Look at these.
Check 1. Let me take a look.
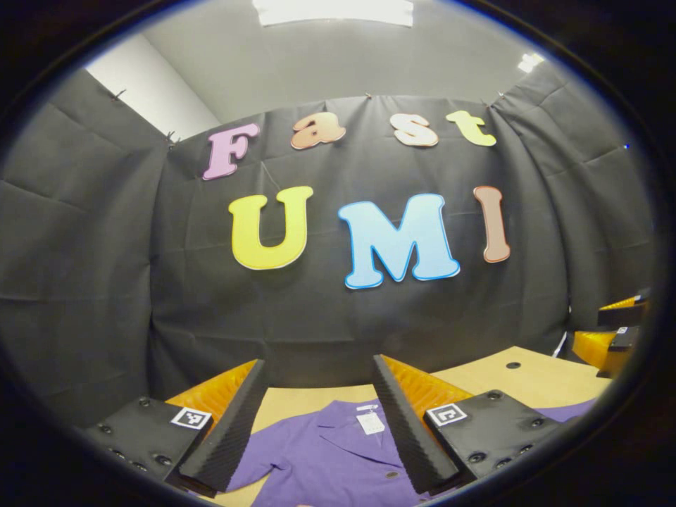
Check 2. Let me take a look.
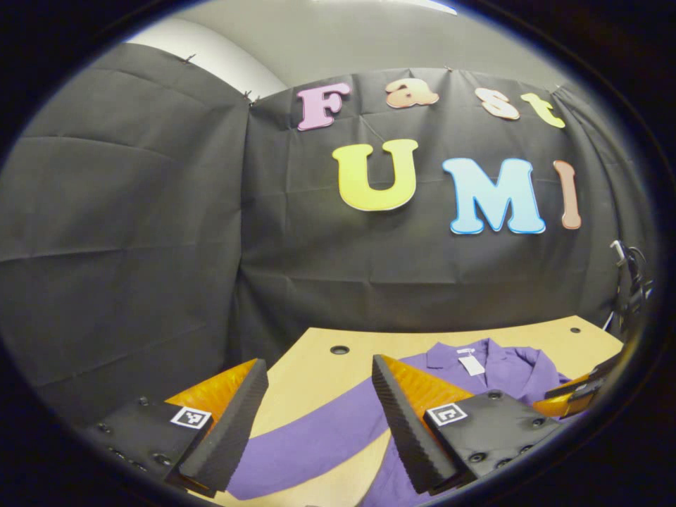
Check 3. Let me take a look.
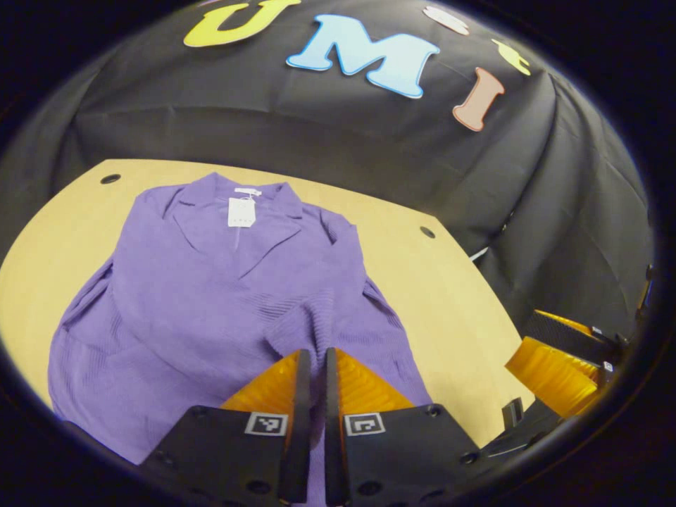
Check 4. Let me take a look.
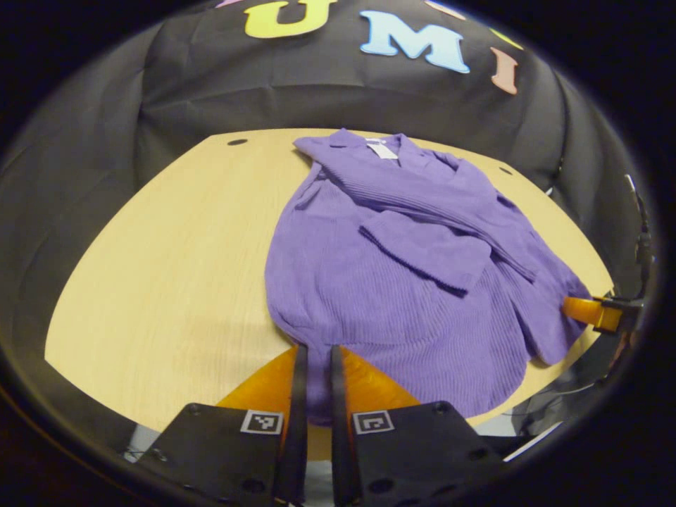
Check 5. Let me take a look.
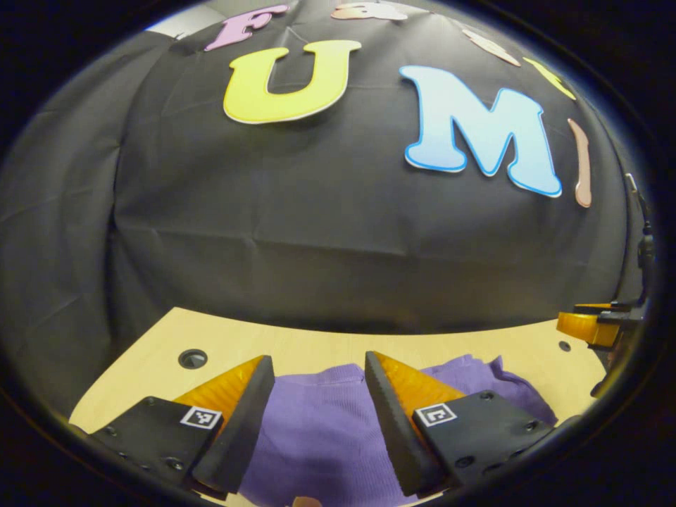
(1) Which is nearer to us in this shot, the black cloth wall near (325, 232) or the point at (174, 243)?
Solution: black cloth wall near (325, 232)
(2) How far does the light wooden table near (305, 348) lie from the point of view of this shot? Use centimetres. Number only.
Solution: 38.1
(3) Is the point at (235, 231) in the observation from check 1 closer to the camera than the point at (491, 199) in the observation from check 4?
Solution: No.
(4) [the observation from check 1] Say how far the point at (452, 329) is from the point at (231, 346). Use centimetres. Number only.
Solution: 85.2
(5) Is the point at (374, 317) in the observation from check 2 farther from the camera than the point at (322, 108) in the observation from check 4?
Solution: Yes.
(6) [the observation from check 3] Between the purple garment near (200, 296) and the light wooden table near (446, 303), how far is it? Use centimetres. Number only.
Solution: 42.8
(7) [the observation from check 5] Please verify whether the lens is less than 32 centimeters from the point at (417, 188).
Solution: No.
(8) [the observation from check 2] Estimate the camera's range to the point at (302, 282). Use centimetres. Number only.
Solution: 98.8
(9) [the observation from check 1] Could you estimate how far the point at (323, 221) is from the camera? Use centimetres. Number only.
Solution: 84.3
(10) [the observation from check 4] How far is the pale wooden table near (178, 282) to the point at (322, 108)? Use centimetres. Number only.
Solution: 77.1
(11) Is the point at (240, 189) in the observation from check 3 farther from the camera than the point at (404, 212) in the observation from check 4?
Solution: Yes.
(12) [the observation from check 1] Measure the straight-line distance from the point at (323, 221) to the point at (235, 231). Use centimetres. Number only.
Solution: 38.4
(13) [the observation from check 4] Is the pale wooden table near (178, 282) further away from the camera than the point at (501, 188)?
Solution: No.
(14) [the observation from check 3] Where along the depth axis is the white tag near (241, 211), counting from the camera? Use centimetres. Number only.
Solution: 39.0
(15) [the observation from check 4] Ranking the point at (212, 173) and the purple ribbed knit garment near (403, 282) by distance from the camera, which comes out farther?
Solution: point at (212, 173)
